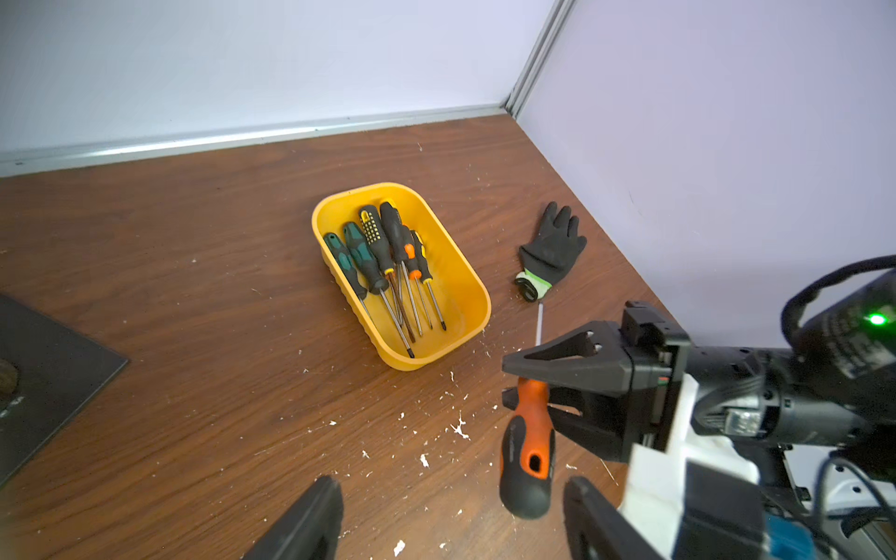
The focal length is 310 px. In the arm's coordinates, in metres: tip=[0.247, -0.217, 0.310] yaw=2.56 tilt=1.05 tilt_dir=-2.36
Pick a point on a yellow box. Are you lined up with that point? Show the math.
Yellow box: at (465, 302)
Going straight down, the gripper lands at: (357, 498)
Error right in the image ≈ 0.118 m
Error up in the image ≈ 0.231 m
Image right, in the arm's axes = (cos(yaw), sin(yaw)) = (cos(2.56), sin(2.56)) = (-0.836, 0.549)
Image up, in the arm's axes = (-sin(yaw), cos(yaw)) = (-0.549, -0.836)
Move = error right · image right + error up · image up = 0.118 · (-0.836, 0.549) + 0.231 · (-0.549, -0.836) = (-0.225, -0.128) m
New position = tip + move = (0.247, -0.217) + (-0.225, -0.128) = (0.022, -0.345) m
Length of the move = √((-0.225)² + (-0.128)²) = 0.259 m
Lined up (within 0.02 m)? 0.259 ≥ 0.02, so no
